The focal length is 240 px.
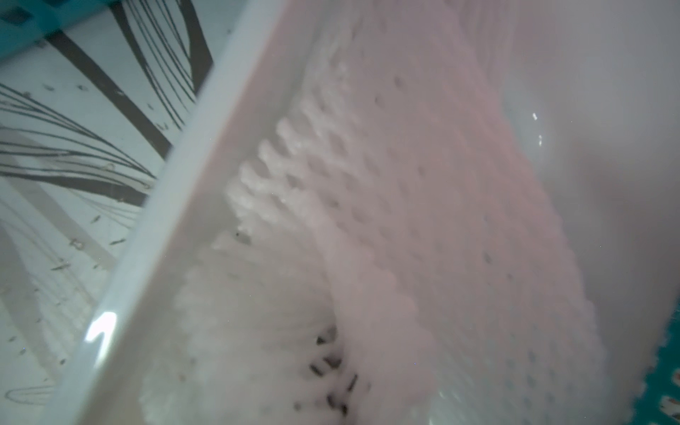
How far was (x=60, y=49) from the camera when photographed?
0.084 meters

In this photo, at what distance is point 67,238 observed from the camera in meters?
0.091

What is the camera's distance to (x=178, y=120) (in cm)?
9.6

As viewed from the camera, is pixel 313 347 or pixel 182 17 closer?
pixel 313 347

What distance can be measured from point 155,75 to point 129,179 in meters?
0.039

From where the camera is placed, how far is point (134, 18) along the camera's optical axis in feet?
0.289

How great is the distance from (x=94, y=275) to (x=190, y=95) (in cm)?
7.7

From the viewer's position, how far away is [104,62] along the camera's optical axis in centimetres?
8.7

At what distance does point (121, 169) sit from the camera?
93mm

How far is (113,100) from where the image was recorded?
0.090 m

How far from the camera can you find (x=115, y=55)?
0.289 ft

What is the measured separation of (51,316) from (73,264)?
2.1 centimetres

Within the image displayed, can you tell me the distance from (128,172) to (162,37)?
0.164 feet

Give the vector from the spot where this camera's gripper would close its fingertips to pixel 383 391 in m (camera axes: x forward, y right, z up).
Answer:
(-0.044, 0.010, 0.014)

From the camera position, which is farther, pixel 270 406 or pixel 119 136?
pixel 119 136

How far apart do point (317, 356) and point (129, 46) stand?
119mm

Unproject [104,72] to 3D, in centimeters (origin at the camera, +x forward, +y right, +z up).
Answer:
(8.8, -8.5, 4.7)

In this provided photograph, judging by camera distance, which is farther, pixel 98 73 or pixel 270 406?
pixel 98 73

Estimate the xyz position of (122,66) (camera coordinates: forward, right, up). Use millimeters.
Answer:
(89, -79, 50)

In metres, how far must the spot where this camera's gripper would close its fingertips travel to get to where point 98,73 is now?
0.130

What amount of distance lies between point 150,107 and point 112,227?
0.153ft

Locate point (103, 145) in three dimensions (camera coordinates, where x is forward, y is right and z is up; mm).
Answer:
(90, -87, 22)

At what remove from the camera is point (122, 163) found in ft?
0.304
